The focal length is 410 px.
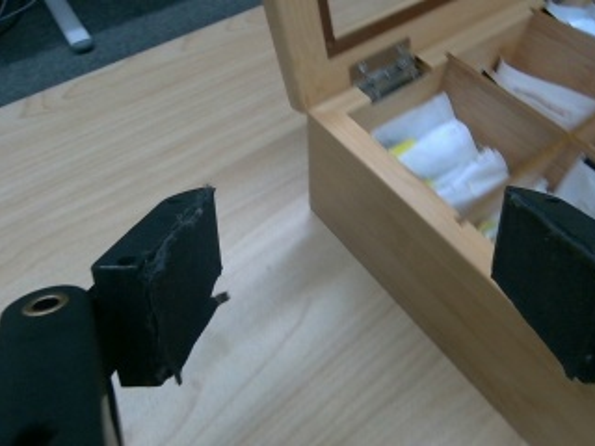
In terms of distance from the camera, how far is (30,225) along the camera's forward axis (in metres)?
0.240

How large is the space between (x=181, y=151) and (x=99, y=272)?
0.685ft

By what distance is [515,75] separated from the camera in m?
0.216

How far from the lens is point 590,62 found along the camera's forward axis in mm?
198

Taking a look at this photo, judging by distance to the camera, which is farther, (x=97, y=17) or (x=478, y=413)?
(x=97, y=17)

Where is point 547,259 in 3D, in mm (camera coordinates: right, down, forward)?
(44, 6, 68)

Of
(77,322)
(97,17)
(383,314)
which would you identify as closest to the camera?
(77,322)

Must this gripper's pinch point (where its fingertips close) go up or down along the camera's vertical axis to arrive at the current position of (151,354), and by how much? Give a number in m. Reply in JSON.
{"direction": "down", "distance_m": 0.021}

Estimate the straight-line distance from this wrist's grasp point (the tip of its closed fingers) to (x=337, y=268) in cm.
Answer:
10.7

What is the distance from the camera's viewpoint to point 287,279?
213 mm

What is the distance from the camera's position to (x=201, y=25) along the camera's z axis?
150.4cm

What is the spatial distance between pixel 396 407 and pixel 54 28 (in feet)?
5.838

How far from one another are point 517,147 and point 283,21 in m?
0.120

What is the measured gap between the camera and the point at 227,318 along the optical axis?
0.204 metres

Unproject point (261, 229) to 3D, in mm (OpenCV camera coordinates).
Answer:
(-20, 4, 231)

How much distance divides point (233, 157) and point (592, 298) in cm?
22.7

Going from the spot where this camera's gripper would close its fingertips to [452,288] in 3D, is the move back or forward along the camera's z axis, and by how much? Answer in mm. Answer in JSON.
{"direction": "forward", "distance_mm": 42}

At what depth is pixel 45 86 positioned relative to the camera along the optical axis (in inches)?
52.48

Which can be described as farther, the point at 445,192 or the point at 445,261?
the point at 445,192

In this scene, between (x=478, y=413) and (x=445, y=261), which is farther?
(x=478, y=413)

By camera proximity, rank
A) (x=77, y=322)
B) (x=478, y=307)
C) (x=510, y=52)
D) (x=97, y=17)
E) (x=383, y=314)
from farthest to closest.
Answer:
1. (x=97, y=17)
2. (x=510, y=52)
3. (x=383, y=314)
4. (x=478, y=307)
5. (x=77, y=322)

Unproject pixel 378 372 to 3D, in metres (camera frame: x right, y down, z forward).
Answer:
(0.038, 0.070, 0.185)

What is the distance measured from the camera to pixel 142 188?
0.822 ft

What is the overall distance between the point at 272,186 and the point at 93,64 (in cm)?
141.2

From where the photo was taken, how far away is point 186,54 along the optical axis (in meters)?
0.321

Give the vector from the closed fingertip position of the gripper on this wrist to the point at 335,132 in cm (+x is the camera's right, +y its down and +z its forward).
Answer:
(-0.3, -4.0, 5.7)
